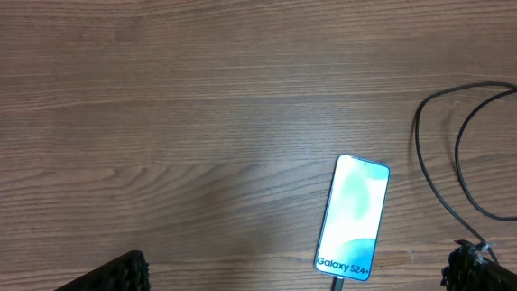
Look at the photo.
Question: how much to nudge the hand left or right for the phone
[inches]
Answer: 3.5 inches to the right to line up with the phone.

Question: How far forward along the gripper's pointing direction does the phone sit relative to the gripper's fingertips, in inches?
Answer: Close to 10.2 inches.

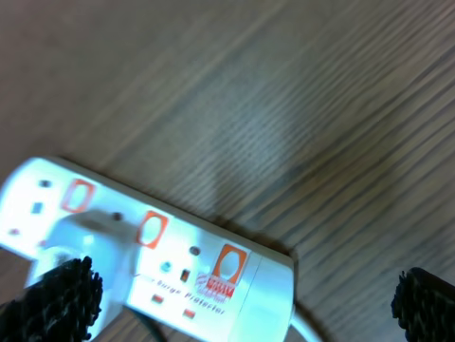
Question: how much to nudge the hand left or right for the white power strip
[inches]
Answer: 1.6 inches to the left to line up with the white power strip.

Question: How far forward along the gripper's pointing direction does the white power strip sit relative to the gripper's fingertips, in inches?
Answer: Close to 2.9 inches.

